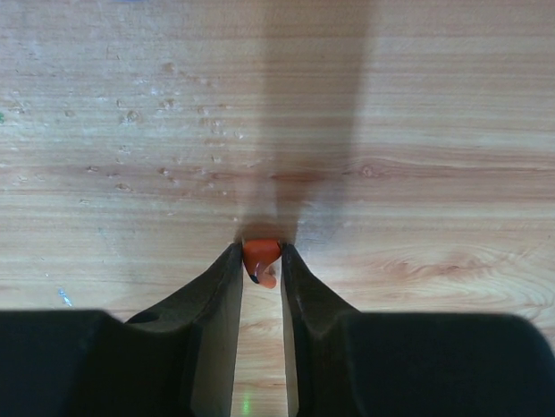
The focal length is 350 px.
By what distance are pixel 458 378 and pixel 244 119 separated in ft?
0.311

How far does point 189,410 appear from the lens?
67mm

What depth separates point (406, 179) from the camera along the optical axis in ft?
0.412

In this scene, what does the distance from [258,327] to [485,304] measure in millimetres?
120

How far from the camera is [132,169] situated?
0.408ft

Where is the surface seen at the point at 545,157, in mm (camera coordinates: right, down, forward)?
(92, -18, 119)

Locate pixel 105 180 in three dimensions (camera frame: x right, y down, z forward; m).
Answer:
(-0.063, -0.010, 0.128)

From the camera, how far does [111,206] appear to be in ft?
0.448

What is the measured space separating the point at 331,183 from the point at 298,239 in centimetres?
3.1

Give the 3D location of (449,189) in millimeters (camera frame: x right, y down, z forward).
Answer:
(64, -7, 128)

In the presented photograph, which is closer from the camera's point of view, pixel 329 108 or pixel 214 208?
pixel 329 108

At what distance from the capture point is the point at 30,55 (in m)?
0.098

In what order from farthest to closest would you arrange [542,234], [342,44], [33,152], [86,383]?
[542,234] → [33,152] → [342,44] → [86,383]

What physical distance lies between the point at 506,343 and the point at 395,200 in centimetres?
10.4

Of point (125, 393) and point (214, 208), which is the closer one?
point (125, 393)

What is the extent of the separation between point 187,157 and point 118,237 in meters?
0.055

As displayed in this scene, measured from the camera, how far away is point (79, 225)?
144 millimetres

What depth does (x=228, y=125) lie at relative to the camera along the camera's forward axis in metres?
0.112

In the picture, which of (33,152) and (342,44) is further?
(33,152)

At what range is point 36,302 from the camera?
182 mm

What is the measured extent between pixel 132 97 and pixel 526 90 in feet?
0.392

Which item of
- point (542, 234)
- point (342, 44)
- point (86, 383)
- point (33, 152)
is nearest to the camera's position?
point (86, 383)

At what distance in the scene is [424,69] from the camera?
0.326 ft
